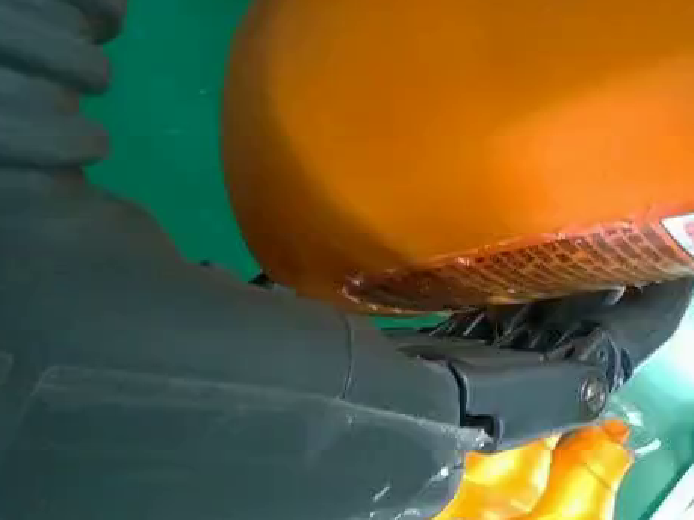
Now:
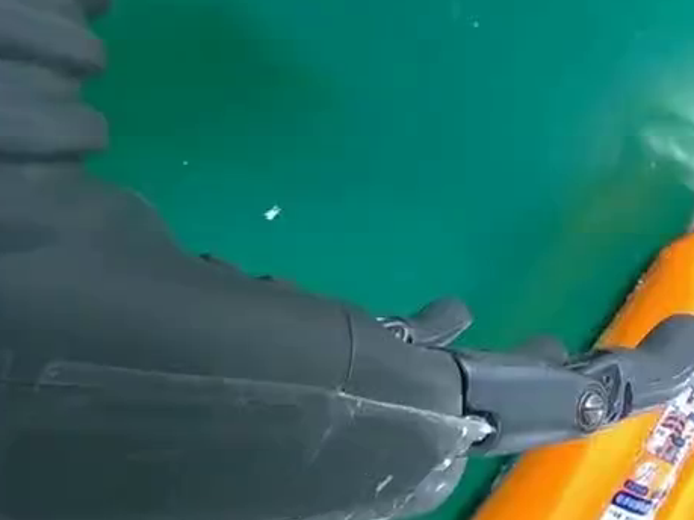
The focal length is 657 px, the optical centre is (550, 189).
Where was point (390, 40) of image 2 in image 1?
[187, 242]
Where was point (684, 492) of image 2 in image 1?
out of view
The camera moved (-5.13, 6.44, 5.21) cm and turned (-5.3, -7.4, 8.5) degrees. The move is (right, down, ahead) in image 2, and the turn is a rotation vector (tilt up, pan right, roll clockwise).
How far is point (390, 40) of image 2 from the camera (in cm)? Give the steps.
Same point in image 1: (187, 242)
Lens distortion: small
With the camera's turn undone = (187, 242) rotated by (5.3, 7.4, -8.5) degrees = (299, 224)
Parallax in y = 224 - 40 = 184 px
Pixels from centre = 224 - 189 = 35 px
Depth = (focal length * move down - pixels from centre * move ahead) / parallax = (657 * 6.44 - 35 * 5.21) / 184 = (4231.08 - 182.35) / 184 = 4048.73 / 184 = 22.0 cm
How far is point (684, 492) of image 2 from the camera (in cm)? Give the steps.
Same point in image 1: out of view, so can't triangulate
Depth: about 39.5 cm
